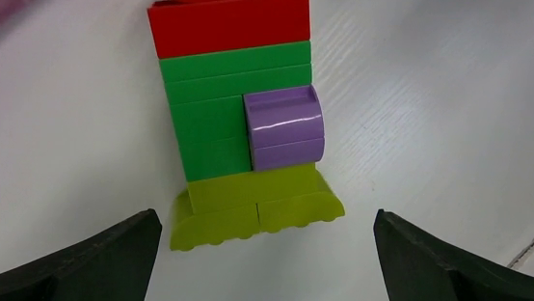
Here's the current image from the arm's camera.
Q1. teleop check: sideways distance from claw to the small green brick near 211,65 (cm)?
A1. 2.2 cm left to line up with the small green brick near 211,65.

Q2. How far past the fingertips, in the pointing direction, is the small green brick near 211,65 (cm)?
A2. 5.2 cm more.

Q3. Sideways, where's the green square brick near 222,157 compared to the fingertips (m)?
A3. Close to 0.021 m left.

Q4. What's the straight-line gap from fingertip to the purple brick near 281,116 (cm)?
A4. The purple brick near 281,116 is 4.4 cm away.

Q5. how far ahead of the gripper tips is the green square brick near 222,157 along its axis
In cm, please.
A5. About 3.7 cm, forward only.

